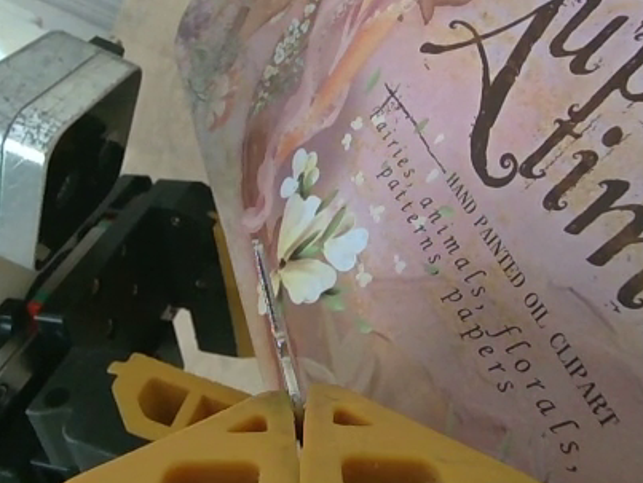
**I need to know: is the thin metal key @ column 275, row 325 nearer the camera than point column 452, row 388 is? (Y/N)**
N.

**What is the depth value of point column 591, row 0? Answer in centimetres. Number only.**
8.8

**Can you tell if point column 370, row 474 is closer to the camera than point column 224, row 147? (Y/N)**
Y.

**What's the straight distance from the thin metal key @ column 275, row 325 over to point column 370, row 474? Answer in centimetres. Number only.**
5.8

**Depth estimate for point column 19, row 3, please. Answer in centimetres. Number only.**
59.8

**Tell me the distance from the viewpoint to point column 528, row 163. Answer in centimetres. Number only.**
9.1

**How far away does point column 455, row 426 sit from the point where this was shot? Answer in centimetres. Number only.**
9.2

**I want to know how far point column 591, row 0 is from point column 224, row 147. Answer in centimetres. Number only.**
10.1

